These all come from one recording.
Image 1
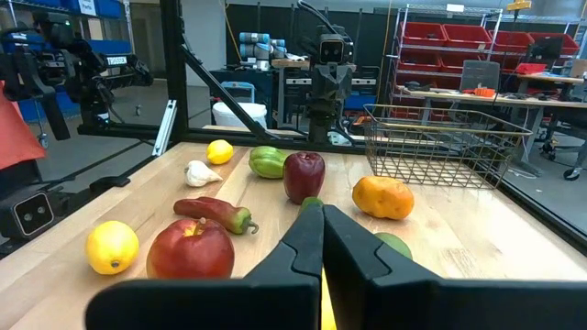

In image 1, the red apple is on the left.
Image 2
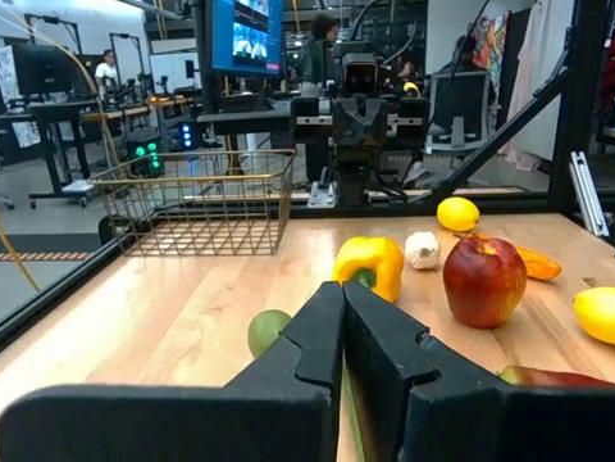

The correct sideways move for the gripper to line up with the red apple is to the right.
